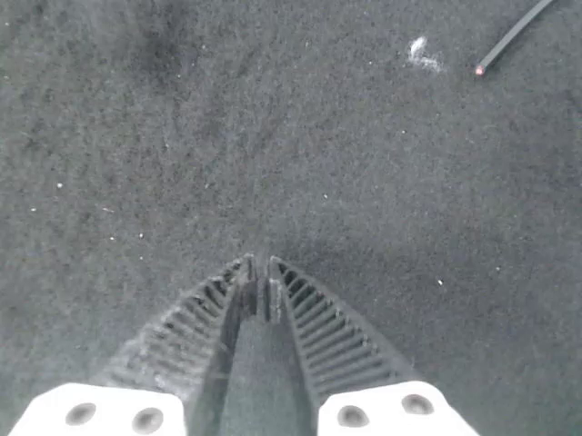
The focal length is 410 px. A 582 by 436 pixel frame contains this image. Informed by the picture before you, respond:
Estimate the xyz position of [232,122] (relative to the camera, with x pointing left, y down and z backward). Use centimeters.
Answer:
(1.7, -2.9, -13.4)

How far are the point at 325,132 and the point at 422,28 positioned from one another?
0.046m

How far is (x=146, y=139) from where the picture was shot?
0.440 feet

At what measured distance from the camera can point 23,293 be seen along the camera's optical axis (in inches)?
5.21

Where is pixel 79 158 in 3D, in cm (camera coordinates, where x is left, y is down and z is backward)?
(6.7, -1.7, -13.4)

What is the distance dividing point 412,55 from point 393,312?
0.082 meters

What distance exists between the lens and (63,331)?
13.1cm

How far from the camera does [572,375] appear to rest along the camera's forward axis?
0.126 metres

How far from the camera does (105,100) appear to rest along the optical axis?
0.135m

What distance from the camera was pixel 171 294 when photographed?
0.130 metres

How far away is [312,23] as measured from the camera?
0.136 m

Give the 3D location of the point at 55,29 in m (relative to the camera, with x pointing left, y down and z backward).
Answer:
(0.077, -0.061, -0.138)

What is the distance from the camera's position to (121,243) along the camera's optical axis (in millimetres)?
132

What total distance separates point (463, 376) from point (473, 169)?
64mm

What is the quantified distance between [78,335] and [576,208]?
16.2cm

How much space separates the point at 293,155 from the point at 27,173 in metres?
0.086

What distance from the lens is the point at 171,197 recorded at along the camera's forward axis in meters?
0.132

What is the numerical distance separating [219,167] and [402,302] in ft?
0.235
